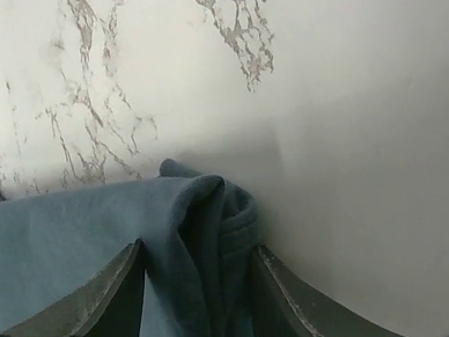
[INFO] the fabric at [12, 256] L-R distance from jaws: left: 8.6 cm
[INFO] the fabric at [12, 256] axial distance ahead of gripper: 3.3 cm
